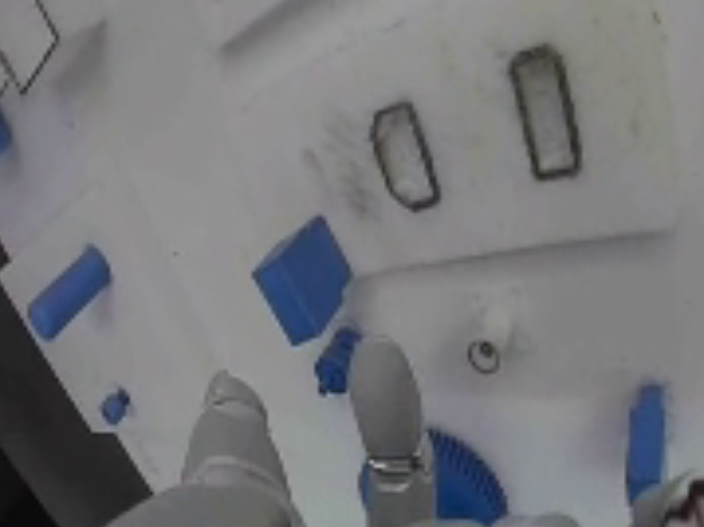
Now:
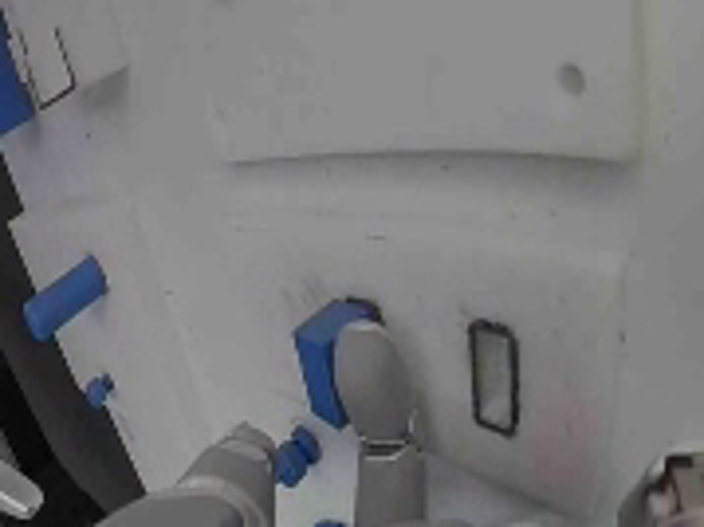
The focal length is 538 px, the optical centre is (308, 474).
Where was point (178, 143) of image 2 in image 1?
[169, 68]
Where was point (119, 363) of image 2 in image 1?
[132, 366]
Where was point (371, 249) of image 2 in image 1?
[393, 41]
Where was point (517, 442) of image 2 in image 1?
[583, 176]
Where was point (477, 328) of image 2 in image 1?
[517, 64]
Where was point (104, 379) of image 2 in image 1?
[118, 396]
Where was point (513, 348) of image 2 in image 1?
[558, 65]
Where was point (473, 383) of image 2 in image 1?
[525, 132]
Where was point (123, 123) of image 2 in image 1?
[107, 84]
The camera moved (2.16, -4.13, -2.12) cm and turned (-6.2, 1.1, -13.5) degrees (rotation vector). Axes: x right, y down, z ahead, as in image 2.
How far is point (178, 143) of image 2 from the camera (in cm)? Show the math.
Same point in image 1: (169, 68)
Lens distortion: too large to triangulate
Estimated depth ≈ 15.8 cm
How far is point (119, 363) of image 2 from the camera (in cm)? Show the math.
Same point in image 1: (132, 366)
Lens distortion: too large to triangulate
Estimated depth ≈ 26.3 cm
